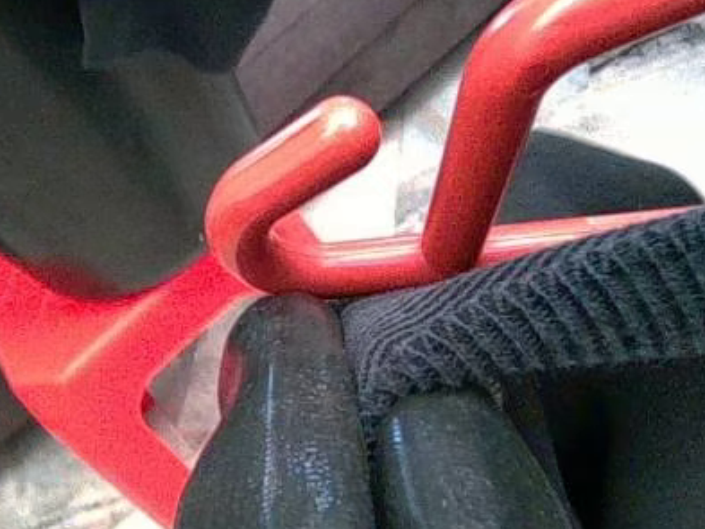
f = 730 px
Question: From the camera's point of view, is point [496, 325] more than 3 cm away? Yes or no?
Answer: yes

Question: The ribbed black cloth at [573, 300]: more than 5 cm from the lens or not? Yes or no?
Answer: yes

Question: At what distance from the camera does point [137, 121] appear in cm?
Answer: 42.2 cm

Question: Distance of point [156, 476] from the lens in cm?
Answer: 62.4 cm

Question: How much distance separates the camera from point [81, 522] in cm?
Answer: 91.2 cm

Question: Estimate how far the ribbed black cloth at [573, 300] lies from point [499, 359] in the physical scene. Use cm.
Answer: 0.8 cm

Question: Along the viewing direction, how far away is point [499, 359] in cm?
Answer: 6.6 cm

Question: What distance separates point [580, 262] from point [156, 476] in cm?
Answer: 62.2 cm

